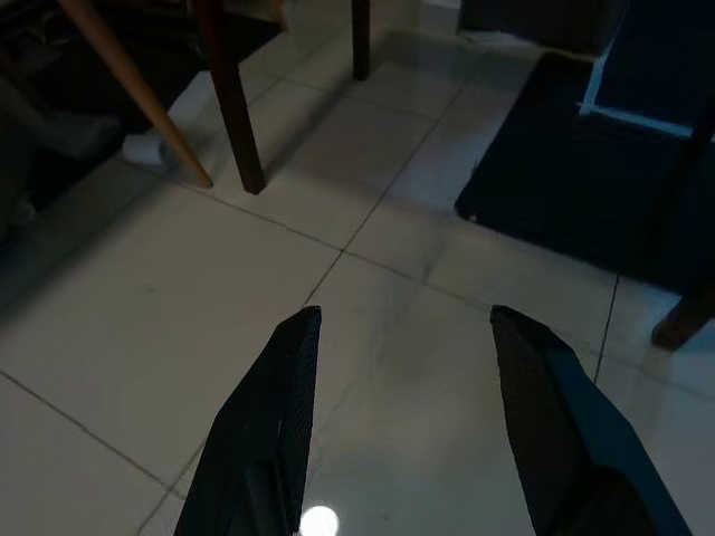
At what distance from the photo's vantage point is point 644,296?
0.860 m

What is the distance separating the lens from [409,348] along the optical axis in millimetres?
817

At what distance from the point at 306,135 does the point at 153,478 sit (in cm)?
85.1

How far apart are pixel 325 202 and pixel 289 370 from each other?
970 millimetres

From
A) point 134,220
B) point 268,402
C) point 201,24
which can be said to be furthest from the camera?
point 134,220

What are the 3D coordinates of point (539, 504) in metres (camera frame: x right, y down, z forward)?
(0.031, 0.042, 0.078)

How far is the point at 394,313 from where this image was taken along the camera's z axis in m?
0.861

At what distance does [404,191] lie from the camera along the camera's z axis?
1.050 metres

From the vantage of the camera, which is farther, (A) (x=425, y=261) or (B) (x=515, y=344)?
(A) (x=425, y=261)

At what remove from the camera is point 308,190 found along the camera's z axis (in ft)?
3.490

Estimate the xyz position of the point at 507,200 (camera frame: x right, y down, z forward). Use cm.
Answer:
(33.3, -13.6, 101.0)

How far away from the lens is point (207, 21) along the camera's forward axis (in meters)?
0.763

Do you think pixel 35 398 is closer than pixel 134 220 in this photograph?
Yes

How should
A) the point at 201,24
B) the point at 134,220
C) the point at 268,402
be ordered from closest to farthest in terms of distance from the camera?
the point at 268,402 < the point at 201,24 < the point at 134,220

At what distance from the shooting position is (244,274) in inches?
36.33

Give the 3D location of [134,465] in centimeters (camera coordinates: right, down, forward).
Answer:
(-35.3, 32.2, 71.0)

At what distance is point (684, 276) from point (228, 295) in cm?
88.7

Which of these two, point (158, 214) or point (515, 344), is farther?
point (158, 214)

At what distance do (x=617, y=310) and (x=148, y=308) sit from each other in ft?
2.932

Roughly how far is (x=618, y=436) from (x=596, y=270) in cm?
93.2

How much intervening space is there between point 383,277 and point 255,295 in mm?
257

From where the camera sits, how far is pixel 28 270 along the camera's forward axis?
936mm

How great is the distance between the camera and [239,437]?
0.227ft
